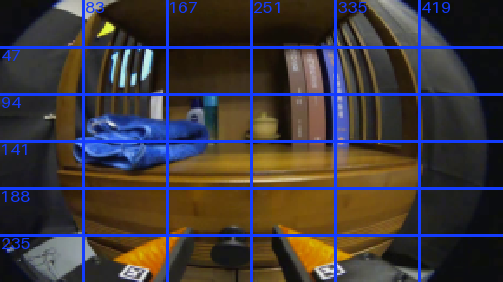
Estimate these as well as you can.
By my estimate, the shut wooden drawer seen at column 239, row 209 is 150 millimeters from the camera.
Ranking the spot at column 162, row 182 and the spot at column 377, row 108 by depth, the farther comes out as the spot at column 377, row 108.
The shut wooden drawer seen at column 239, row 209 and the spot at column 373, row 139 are 301 millimeters apart.
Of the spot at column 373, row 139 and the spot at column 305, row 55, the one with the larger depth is the spot at column 305, row 55.
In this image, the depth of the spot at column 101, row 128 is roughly 204 millimeters.
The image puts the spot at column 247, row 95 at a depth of 505 millimeters.
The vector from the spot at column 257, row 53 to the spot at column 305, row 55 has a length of 211 millimeters.
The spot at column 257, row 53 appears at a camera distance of 502 millimeters.
